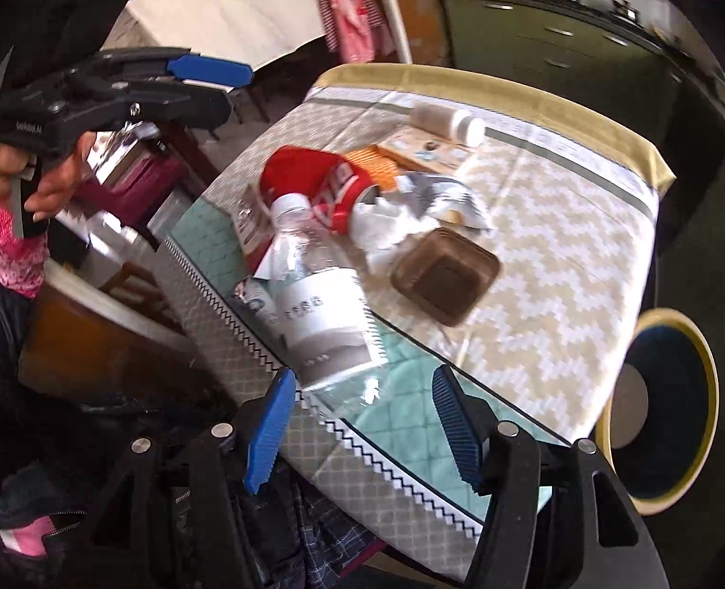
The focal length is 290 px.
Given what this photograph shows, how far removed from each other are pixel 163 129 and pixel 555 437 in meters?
1.759

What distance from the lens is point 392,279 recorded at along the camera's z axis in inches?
8.81

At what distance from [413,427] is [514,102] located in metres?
0.438

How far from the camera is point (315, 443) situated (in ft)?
0.672

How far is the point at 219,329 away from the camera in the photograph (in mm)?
279

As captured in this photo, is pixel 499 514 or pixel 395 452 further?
pixel 395 452

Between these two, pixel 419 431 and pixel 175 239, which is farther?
pixel 175 239

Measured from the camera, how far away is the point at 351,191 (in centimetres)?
22.2

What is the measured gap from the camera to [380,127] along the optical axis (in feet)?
1.183

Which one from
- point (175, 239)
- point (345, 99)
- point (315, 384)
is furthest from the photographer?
point (345, 99)

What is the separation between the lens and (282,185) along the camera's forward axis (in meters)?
0.233

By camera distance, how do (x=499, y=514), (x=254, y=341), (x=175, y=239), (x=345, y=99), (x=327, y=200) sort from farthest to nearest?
(x=345, y=99)
(x=175, y=239)
(x=254, y=341)
(x=327, y=200)
(x=499, y=514)

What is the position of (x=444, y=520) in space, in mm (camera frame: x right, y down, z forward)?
(59, 160, 154)

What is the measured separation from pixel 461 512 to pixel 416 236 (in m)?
0.230

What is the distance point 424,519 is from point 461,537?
0.106 feet

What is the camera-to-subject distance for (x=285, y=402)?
0.323ft

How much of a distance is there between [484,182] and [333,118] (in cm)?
27.9

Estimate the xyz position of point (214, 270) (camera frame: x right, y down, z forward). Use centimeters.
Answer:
(-18.1, -3.1, 32.2)

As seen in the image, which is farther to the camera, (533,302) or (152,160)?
(152,160)

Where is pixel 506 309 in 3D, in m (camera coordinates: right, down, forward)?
(0.115, 0.011, 0.212)

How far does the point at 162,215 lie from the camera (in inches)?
71.62

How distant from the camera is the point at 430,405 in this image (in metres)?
0.197

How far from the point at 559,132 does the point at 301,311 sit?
0.396m
